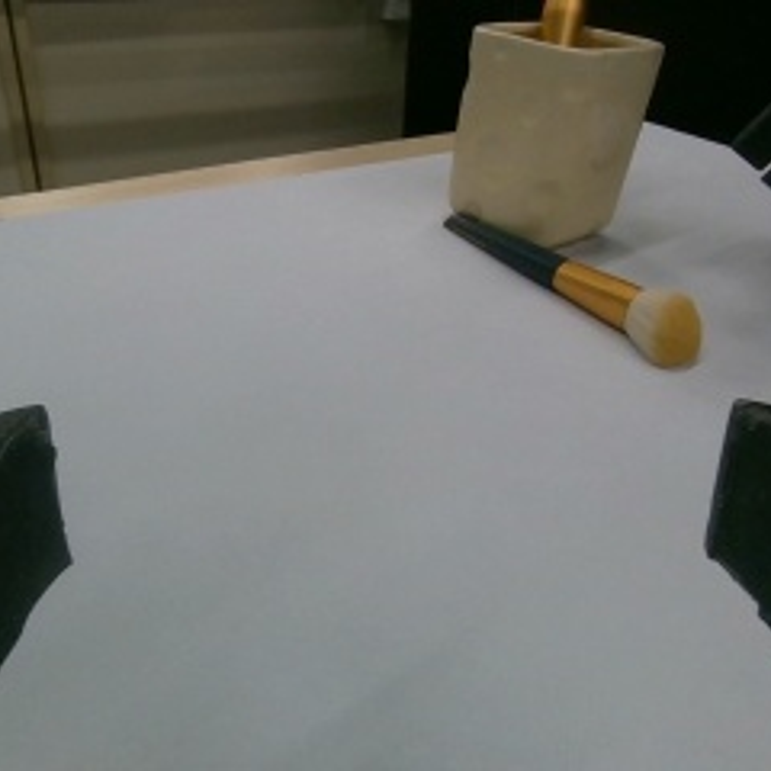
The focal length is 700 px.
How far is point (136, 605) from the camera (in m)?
0.190
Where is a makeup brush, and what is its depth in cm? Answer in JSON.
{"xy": [653, 313], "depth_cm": 30.4}
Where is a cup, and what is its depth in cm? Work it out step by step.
Position in the image: (554, 101)
Endpoints: (529, 235), (567, 49)
Apparent span = √((567 − 529)² + (235 − 49)²) = 190 px
Actual span ≈ 9.4 cm
Distance = focal length × actual span ÷ apparent span = 700 × 9.4 ÷ 190 = 34.6 cm
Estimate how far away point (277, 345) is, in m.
0.304
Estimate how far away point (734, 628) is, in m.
0.195
